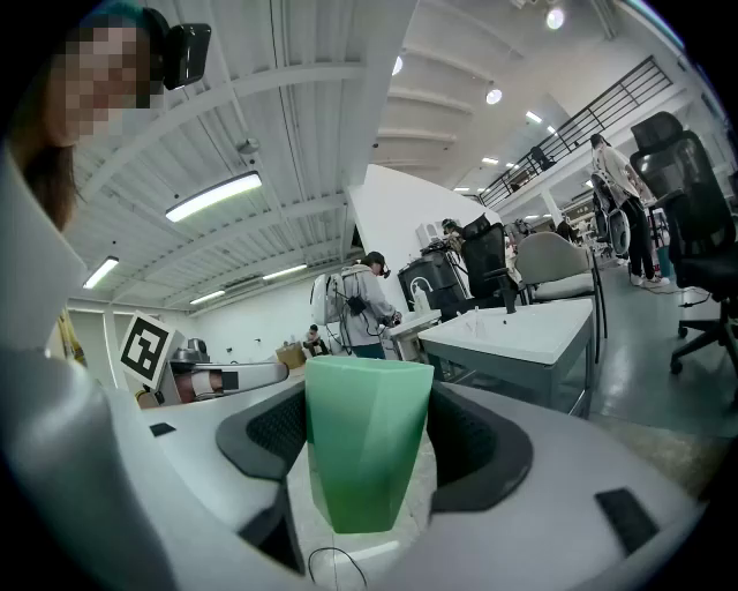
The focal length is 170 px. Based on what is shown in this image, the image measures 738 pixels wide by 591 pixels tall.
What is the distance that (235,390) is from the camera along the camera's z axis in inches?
5.52

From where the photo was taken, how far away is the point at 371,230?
2.136 metres

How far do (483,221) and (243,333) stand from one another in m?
5.772

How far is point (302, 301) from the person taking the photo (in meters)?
4.706

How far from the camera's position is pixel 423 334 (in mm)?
893

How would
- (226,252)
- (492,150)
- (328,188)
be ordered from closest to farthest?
(328,188) < (226,252) < (492,150)

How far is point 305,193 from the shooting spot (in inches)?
87.99

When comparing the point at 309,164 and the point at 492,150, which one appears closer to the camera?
the point at 309,164

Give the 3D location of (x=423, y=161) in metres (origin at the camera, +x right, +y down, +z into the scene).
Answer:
(2.086, -5.236, 5.626)

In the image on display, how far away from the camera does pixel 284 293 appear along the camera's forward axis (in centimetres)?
464.3

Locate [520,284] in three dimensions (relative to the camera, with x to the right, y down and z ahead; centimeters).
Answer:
(119.5, -9.2, 113.2)

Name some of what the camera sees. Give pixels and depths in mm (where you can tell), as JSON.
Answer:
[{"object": "white table", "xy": [531, 328], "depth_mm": 448}, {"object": "green faceted cup", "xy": [367, 446]}]

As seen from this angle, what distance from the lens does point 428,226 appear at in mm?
2987

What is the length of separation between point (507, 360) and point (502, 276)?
1.446 feet

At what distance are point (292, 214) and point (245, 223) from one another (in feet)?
2.508

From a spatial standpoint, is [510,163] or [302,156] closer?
[302,156]

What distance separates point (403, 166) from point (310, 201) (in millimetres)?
5054

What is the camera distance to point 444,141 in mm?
4701
